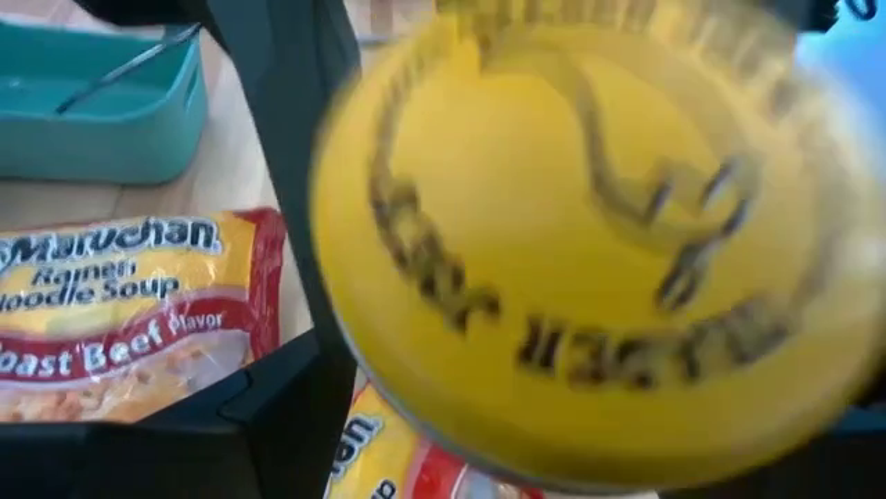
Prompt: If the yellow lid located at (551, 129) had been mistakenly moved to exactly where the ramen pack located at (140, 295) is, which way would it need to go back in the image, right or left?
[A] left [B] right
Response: B

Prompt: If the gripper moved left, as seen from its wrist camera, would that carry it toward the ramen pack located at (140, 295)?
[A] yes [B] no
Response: A

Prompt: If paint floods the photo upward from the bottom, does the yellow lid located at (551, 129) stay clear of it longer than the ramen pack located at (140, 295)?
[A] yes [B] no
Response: A

